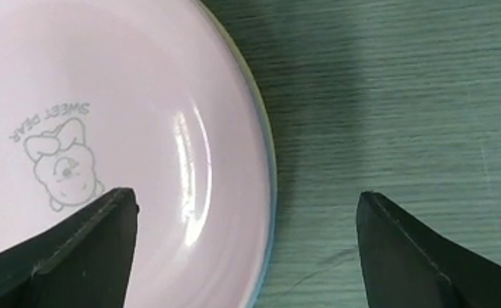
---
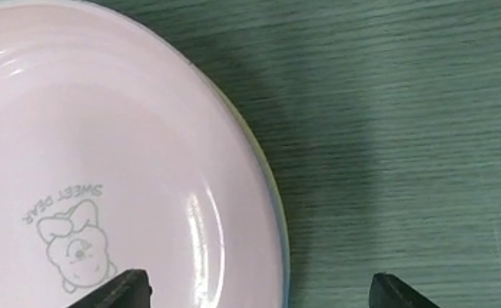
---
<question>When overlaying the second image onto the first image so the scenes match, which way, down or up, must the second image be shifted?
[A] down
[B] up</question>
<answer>[B] up</answer>
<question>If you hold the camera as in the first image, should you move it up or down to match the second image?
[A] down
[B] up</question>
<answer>[B] up</answer>
